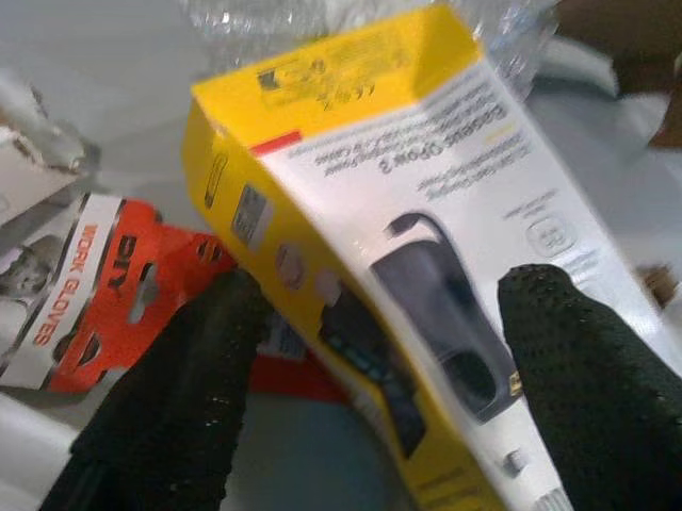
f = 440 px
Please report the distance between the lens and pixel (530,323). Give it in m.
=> 0.086 m.
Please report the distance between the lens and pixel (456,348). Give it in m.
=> 0.126 m.
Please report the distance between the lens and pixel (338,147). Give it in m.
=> 0.147 m.
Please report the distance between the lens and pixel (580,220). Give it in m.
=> 0.142 m.
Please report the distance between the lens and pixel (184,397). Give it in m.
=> 0.064 m.
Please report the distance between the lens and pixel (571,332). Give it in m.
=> 0.074 m.
